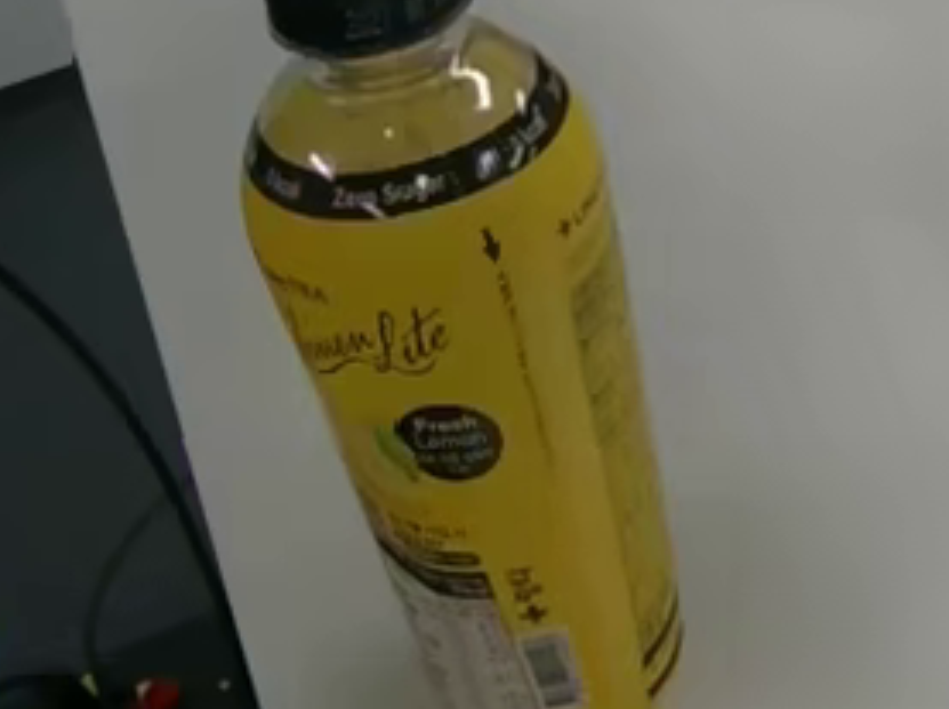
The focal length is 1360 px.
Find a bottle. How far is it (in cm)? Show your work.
Position in the image: (467, 340)
Edge pixels: (298, 357), (614, 225)
Size in pixels = √((614 - 298)² + (357 - 225)²) = 342 px
Actual size ≈ 6.0 cm
Depth = focal length × actual size / size in pixels = 1360 × 6.0 / 342 = 23.9 cm
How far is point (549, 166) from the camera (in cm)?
21.7
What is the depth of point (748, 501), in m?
0.371
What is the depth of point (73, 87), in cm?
196.6
